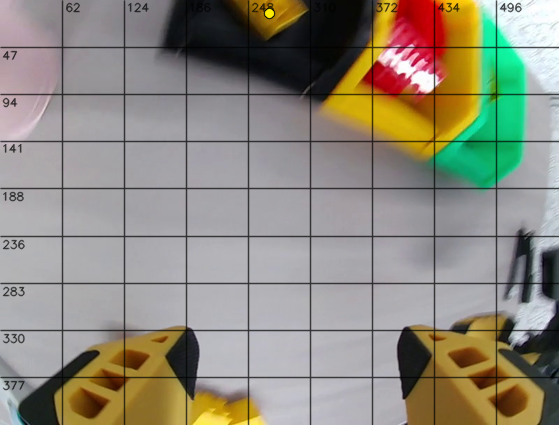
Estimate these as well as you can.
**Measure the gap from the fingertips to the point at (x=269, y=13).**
about 8 inches

